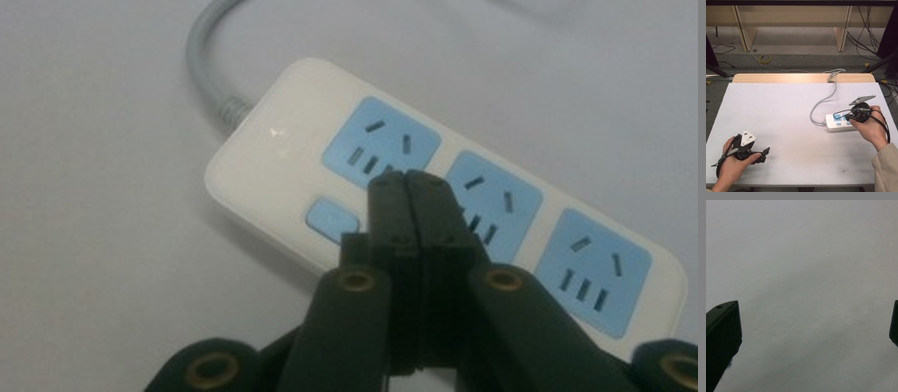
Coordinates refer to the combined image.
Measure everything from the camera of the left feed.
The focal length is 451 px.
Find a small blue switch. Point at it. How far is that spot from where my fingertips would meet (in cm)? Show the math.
Where the fingertips would meet: pixel (400, 202), depth ≈ 11.2 cm
Small blue switch: pixel (332, 218), depth ≈ 15.6 cm
Forward = object depth − fingertip depth = 15.6 − 11.2 = 4.4 cm
Right of the fingertips ≈ -2.0 cm
Down from the fingertips ≈ 0.8 cm
Distance = √(forward² + right² + down²) = √(4.4² + (-2.0)² + 0.8²) = 4.9 cm
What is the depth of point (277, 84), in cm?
17.6
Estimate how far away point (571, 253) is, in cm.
15.5
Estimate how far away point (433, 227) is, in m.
0.088
